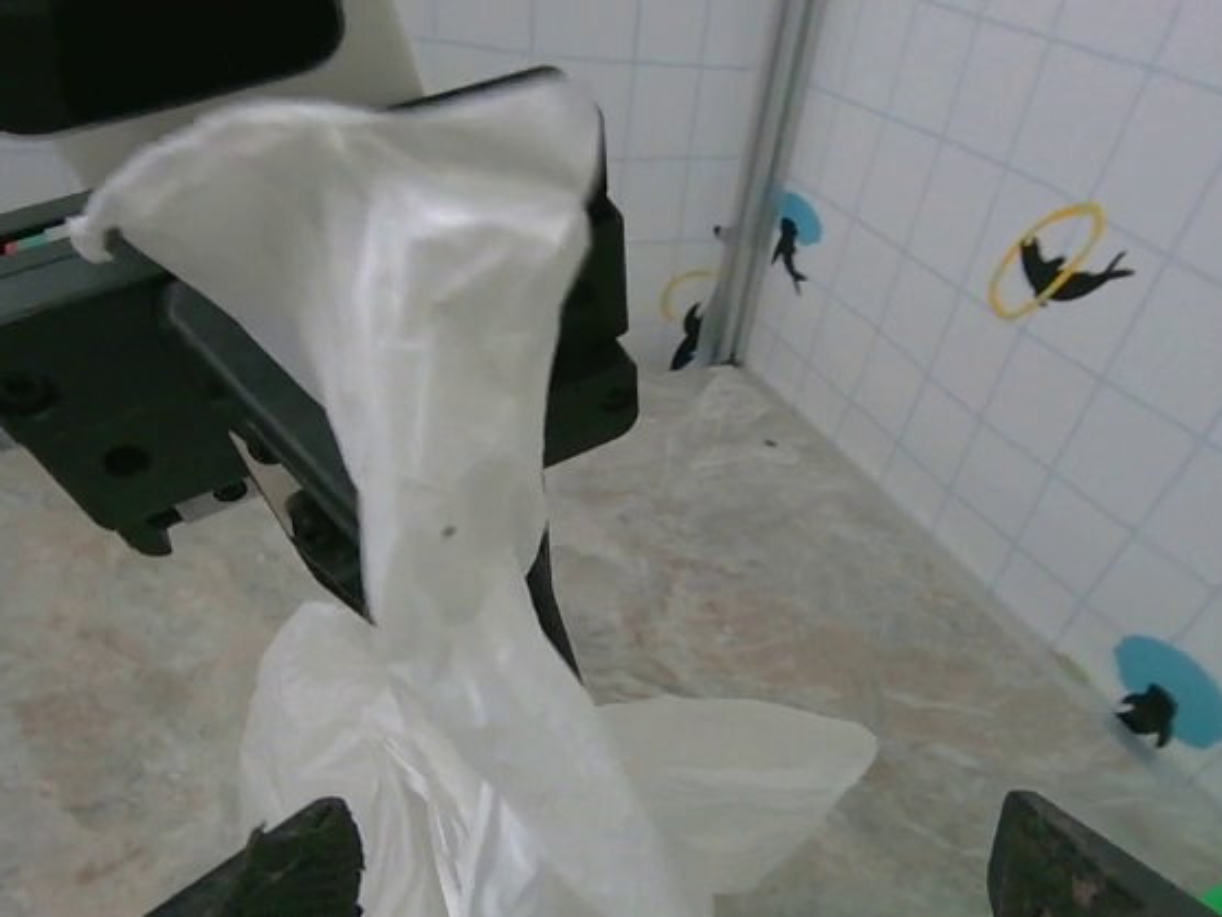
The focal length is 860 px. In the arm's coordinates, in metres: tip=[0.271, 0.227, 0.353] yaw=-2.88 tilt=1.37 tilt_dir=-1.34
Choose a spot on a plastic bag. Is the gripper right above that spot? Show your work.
Plastic bag: at (502, 757)
Where the gripper would land: below the image
Gap right in the image ≈ -0.021 m
Gap up in the image ≈ 0.012 m
Image right, in the arm's axes = (cos(yaw), sin(yaw)) = (cos(-2.88), sin(-2.88)) = (-0.966, -0.259)
Image up, in the arm's axes = (-sin(yaw), cos(yaw)) = (0.259, -0.966)
Move = gap right * image right + gap up * image up = -0.021 * (-0.966, -0.259) + 0.012 * (0.259, -0.966) = (0.023, -0.006) m
Target = tip + move = (0.271, 0.227) + (0.023, -0.006) = (0.294, 0.221) m
Length of the move = sqrt(0.023^2 + (-0.006)^2) = 0.024 m
Lined up (within 0.02 m)? 0.024 >= 0.02, so no
